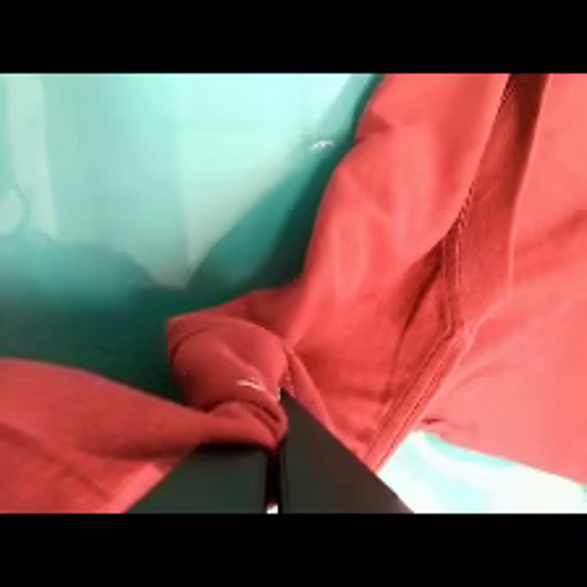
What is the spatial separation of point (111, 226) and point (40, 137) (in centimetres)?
3.1

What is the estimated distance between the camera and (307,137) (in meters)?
0.207

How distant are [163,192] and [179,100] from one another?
1.07 inches

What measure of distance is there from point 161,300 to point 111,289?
0.016 meters

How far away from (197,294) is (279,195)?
0.042m

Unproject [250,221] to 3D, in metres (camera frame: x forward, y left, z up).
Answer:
(0.205, 0.008, 0.027)

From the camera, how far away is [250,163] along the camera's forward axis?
0.201 metres

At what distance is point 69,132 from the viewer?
0.567ft

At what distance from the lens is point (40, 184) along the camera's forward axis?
17.3 cm

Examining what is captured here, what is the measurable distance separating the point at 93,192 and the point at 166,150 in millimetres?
25

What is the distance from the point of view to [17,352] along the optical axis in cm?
18.0

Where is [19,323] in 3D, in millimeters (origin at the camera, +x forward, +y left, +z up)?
(179, 72, -6)

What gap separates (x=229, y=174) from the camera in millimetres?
198

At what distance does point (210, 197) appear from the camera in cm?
19.7

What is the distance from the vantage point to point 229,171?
0.198m

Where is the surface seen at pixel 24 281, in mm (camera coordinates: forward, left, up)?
(177, 70, 6)

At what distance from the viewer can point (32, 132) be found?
0.169m
